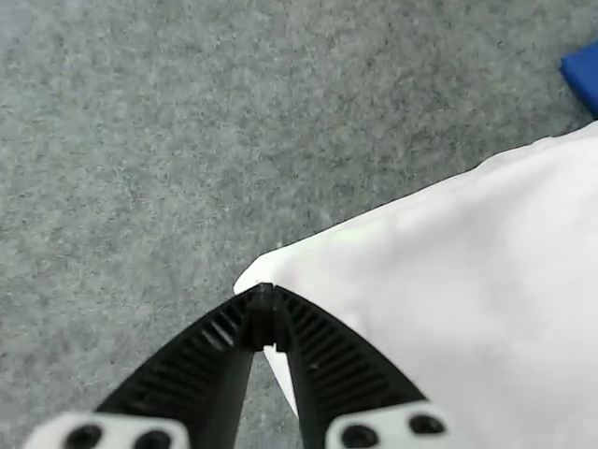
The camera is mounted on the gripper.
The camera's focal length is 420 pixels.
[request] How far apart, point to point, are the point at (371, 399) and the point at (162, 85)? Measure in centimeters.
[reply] 16.8 centimeters.
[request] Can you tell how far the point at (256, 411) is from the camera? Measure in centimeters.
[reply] 18.0 centimeters.
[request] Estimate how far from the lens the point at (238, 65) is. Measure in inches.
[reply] 7.8 inches.
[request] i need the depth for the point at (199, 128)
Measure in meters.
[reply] 0.194 meters.
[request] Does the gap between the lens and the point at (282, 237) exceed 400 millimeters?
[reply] No.
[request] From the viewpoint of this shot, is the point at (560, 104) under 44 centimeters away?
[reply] Yes.
